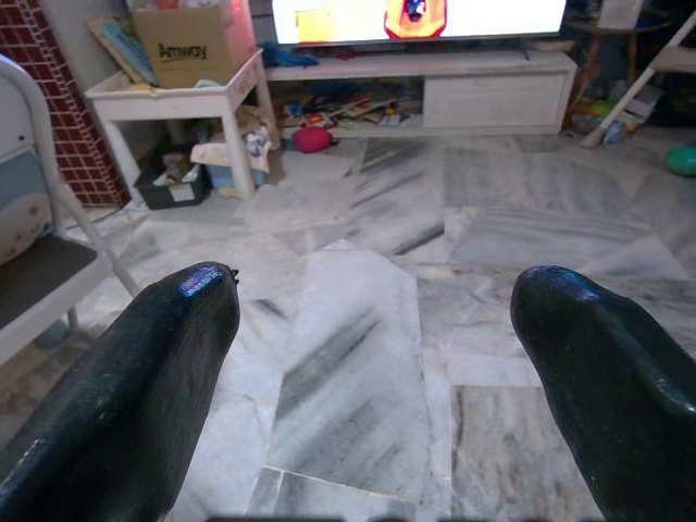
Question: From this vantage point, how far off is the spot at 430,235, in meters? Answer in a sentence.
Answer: The spot at 430,235 lies at roughly 1.352 m from the camera.

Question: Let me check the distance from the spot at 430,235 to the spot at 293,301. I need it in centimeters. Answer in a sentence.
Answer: A string stretched from the spot at 430,235 to the spot at 293,301 would measure 46.9 cm.

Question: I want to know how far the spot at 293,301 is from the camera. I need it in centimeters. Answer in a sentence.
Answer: Measured from the camera, the spot at 293,301 is 117.1 cm away.

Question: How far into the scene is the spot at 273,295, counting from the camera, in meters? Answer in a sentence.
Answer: The distance from the camera to the spot at 273,295 is 1.195 m.

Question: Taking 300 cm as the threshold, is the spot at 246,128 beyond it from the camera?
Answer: no

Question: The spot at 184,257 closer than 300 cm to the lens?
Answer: yes

